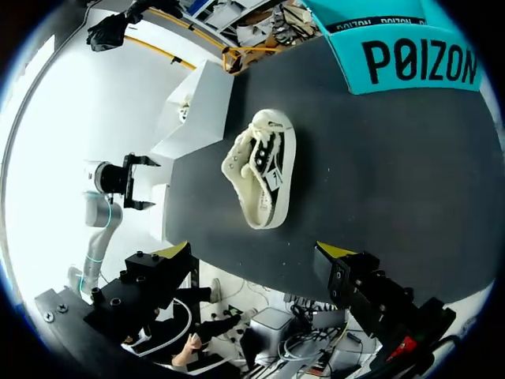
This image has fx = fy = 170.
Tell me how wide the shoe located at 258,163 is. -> 14 cm
